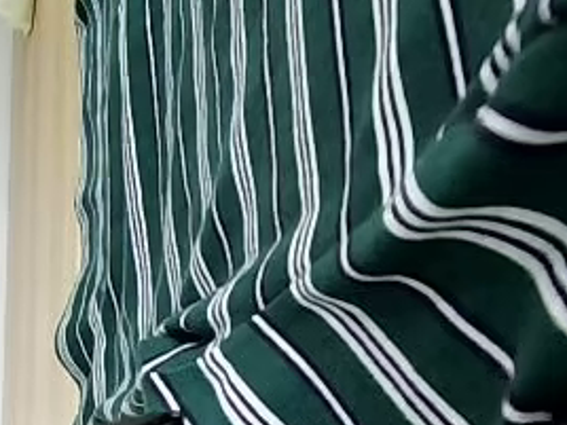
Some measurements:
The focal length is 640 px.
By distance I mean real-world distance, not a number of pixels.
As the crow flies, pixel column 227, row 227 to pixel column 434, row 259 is 131 mm.
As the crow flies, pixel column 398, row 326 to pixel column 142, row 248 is 225 mm.
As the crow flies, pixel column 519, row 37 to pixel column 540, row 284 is 33 mm.
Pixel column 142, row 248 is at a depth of 321 mm.
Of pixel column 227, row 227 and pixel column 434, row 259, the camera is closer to pixel column 434, row 259.
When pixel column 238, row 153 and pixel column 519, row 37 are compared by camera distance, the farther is pixel column 238, row 153.
